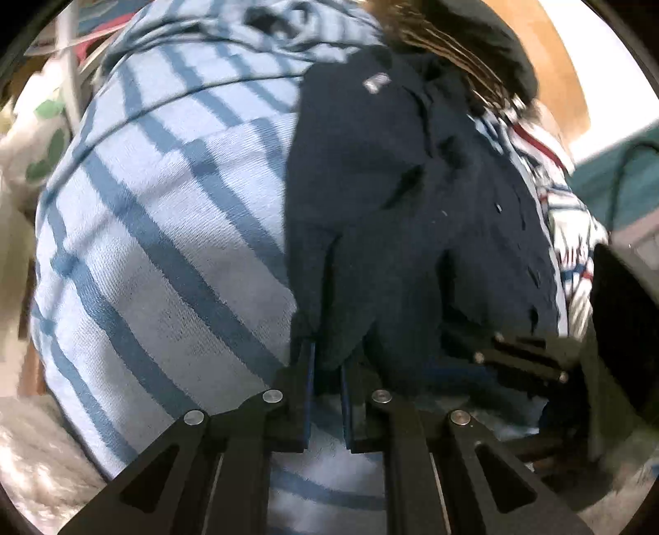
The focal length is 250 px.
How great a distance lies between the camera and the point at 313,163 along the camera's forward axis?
0.173 m

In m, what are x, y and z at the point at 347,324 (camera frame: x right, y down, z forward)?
(0.011, 0.025, 0.141)

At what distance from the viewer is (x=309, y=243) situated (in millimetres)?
161

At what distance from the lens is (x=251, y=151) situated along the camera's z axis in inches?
5.71

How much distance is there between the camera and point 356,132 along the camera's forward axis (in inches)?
7.45

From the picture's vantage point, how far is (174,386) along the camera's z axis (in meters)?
0.102

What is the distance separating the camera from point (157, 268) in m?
0.110

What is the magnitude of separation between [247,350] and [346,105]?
0.219 meters

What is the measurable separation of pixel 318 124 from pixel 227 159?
0.087 m

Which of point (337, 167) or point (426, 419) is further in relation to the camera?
point (337, 167)

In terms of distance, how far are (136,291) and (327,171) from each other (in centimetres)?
15.0

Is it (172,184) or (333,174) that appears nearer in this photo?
(172,184)

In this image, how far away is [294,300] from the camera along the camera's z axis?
0.475 feet

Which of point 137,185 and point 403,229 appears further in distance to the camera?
point 403,229

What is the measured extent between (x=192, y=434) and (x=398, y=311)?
0.485 feet

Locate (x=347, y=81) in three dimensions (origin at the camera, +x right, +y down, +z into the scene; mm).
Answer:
(20, -206, 204)

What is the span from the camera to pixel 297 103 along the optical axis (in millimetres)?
184

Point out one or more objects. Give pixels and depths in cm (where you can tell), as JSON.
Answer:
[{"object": "blue-striped cloth blanket", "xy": [164, 214], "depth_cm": 11.6}, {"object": "dark navy cloth shirt", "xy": [412, 214]}]
